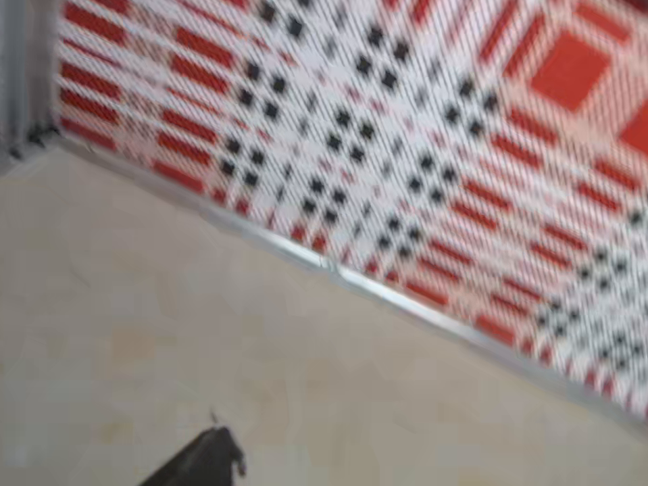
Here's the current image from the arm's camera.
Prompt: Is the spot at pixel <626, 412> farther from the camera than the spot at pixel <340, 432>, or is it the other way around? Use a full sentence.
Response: When the spot at pixel <626, 412> and the spot at pixel <340, 432> are compared by camera distance, the farther is the spot at pixel <626, 412>.

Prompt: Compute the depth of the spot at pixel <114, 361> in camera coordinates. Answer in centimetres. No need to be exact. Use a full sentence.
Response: The camera is separated from the spot at pixel <114, 361> by 45 centimeters.

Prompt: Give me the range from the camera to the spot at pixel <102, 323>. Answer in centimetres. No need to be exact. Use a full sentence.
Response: The spot at pixel <102, 323> sits 47 centimeters from the camera.

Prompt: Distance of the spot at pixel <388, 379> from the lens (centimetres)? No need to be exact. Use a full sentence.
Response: The spot at pixel <388, 379> appears at a camera distance of 52 centimeters.

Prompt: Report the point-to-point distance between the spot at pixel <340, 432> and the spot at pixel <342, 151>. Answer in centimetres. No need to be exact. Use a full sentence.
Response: The actual distance between the spot at pixel <340, 432> and the spot at pixel <342, 151> is close to 29 centimeters.

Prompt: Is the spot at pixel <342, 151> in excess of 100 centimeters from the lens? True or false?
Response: false

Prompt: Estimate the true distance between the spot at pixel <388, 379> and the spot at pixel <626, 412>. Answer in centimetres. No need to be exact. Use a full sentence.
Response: Going straight from the spot at pixel <388, 379> to the spot at pixel <626, 412> covers 38 centimeters.

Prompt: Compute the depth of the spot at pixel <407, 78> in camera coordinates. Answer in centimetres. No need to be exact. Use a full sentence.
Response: The camera depth at the spot at pixel <407, 78> is 48 centimeters.

